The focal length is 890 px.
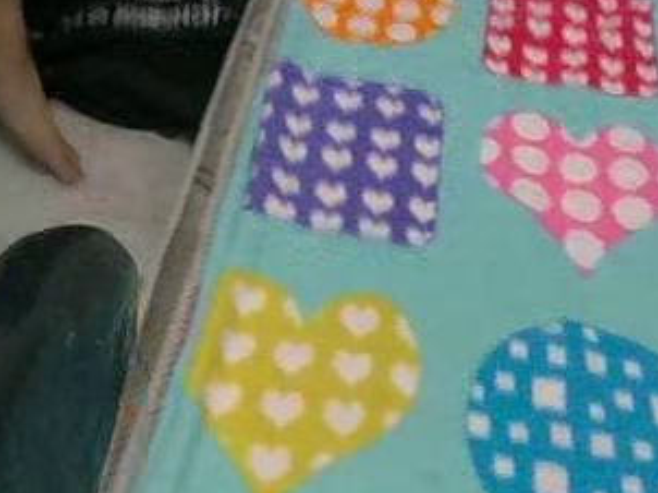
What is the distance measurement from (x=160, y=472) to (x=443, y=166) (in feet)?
0.86

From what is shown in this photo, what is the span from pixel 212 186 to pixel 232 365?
5.09 inches

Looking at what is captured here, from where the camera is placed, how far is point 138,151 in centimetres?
111.9

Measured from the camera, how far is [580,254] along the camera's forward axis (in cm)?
52.3

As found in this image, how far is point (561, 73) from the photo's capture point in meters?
0.63

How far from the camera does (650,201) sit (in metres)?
0.56

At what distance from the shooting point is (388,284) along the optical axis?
0.49 m

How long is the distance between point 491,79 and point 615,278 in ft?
0.59

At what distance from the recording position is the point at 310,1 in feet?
2.12

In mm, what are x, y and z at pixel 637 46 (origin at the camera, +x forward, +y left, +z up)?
(659, -235, 152)

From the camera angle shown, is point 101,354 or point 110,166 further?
point 110,166

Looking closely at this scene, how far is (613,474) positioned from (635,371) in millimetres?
66

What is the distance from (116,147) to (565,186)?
2.306 feet

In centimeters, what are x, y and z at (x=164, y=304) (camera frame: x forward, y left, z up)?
(49.0, 9.0, -3.1)

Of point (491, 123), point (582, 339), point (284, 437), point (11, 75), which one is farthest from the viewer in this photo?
point (11, 75)

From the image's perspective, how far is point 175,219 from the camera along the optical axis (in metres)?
0.56

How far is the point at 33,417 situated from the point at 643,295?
48.3 centimetres

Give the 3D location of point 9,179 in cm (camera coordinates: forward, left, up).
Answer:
(106.5, 37.8, 8.0)

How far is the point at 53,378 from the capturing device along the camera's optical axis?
0.247 feet

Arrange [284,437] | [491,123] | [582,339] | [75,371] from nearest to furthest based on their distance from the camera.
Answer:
[75,371] → [284,437] → [582,339] → [491,123]

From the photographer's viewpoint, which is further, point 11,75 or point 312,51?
point 11,75

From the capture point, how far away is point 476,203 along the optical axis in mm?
540

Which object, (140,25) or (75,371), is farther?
(140,25)
